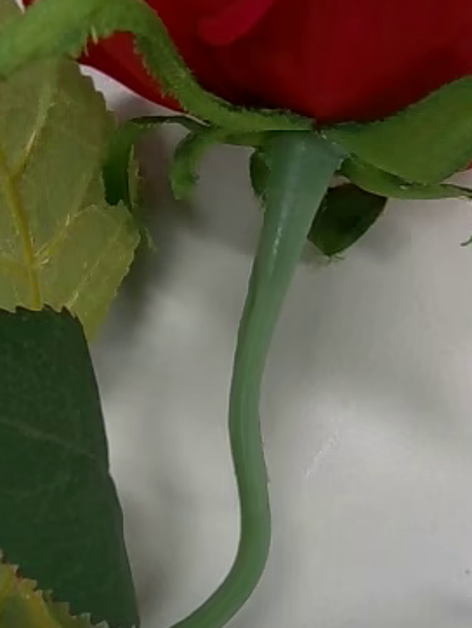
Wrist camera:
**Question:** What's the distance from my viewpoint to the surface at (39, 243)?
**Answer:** 11.3 centimetres.

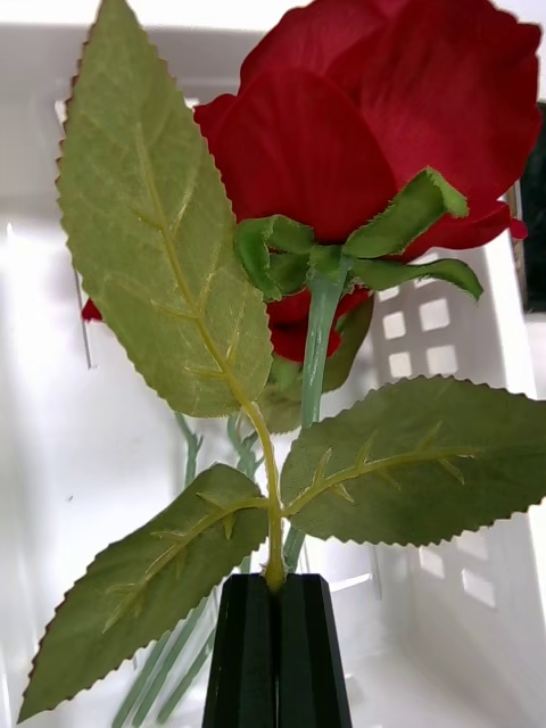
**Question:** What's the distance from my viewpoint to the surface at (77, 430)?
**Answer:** 25.5 centimetres.

